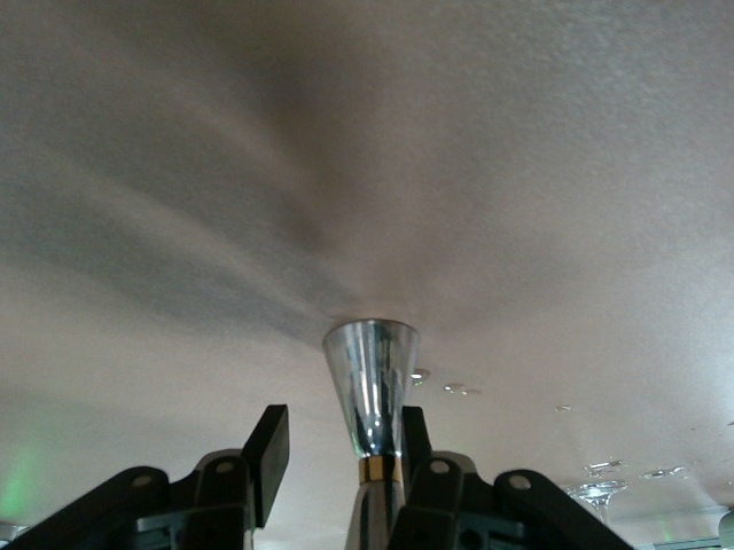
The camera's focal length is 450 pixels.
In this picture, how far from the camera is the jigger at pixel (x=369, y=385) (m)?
0.16 meters
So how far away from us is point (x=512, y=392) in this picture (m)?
0.24 meters
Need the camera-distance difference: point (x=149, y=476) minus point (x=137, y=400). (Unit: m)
-0.10 meters
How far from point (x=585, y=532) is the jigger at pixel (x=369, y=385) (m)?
0.09 meters
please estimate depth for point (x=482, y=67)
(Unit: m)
0.09 meters
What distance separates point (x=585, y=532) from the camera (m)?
0.09 meters
